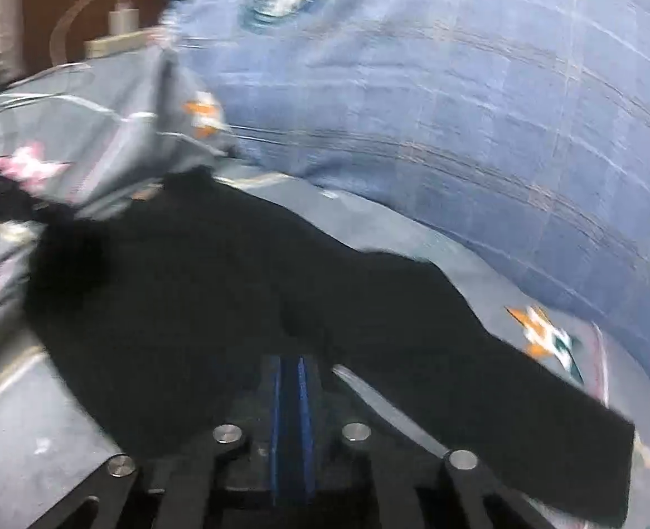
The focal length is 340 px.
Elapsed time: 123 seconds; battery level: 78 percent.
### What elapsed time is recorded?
The recorded elapsed time is 123 seconds.

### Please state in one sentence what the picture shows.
The picture shows a robotic gripper positioned over a black garment on a grey patterned sheet, beside blue checked fabric.

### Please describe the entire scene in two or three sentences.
A black piece of clothing is spread across a grey patterned sheet, with the dark gripper visible at the bottom of the view. Blue checked fabric fills the upper right, and thin pale cables lie on the left. The sheet is decorated with colourful motifs, including orange and white star-like shapes.

### I'm trying to figure out if the pants seen at (223,272) or the point seen at (117,27) is closer to the camera. Which?
the pants

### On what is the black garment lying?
On the grey patterned sheet

